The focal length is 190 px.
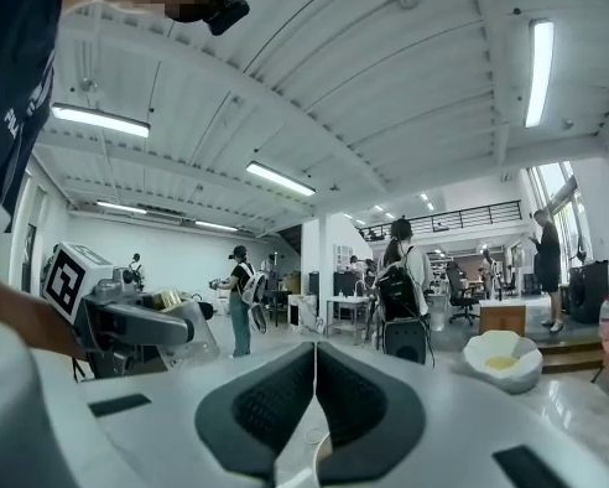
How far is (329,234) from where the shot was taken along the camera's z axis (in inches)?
173.02

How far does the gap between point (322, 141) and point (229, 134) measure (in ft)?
3.983

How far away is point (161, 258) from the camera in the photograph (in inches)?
182.68

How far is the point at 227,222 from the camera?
5182 mm

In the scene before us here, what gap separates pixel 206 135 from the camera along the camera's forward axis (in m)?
2.141

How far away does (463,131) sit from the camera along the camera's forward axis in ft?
5.740

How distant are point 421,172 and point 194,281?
6.213 meters

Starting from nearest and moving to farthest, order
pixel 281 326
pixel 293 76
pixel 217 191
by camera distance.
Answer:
pixel 293 76 < pixel 217 191 < pixel 281 326

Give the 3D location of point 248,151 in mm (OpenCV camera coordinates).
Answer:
(-840, -1362, 2561)

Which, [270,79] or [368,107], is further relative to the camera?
[368,107]

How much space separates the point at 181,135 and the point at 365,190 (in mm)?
3323

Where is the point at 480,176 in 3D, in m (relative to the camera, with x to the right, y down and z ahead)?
(2.744, -1.078, 2.143)

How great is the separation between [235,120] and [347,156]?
149.9 cm

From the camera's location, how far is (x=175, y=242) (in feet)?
16.017

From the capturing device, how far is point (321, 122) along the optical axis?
1987 mm

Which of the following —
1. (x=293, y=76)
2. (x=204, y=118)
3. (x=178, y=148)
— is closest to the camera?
(x=293, y=76)

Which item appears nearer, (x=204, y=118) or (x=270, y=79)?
(x=270, y=79)

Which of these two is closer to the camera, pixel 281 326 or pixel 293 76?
pixel 293 76

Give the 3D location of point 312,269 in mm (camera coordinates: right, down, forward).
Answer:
(216, 688, 5006)

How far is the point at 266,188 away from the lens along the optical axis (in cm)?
377.7

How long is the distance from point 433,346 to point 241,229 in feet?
18.102

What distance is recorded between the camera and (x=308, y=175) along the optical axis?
323.4 cm

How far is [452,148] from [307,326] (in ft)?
14.265
